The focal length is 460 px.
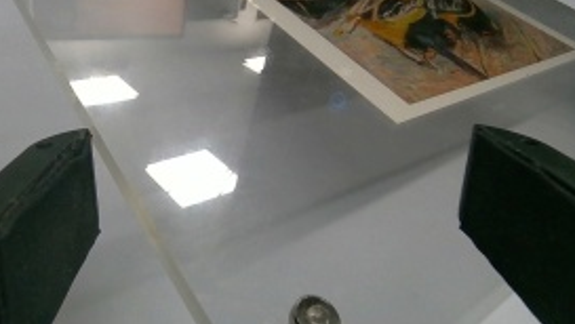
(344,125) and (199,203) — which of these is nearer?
(199,203)

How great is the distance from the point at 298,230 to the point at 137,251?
5.9 centimetres

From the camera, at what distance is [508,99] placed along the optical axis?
0.30 m

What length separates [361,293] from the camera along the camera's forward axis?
0.17 metres

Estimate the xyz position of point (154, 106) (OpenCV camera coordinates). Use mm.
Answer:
(-49, -21, 164)

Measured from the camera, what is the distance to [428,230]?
0.20m

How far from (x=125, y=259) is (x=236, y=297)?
0.04 meters

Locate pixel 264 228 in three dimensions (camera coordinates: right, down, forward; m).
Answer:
(-0.009, 0.023, 0.161)

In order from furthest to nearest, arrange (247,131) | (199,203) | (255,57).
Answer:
1. (255,57)
2. (247,131)
3. (199,203)

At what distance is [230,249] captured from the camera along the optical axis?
5.90 inches

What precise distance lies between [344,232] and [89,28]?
4.95 inches

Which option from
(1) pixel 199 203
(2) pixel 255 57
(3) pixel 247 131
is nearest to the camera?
(1) pixel 199 203

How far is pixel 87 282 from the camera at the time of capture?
0.400ft

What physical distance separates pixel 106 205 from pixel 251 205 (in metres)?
0.05

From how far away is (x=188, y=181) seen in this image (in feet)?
0.51

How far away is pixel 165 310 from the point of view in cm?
12.9

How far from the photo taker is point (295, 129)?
195 millimetres

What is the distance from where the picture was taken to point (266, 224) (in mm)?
162

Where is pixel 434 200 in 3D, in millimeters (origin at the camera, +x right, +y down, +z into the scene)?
(64, 17, 213)

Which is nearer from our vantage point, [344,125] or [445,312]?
[445,312]

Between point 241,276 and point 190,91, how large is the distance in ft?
0.24

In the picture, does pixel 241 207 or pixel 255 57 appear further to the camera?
pixel 255 57

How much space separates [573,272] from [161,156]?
118 millimetres
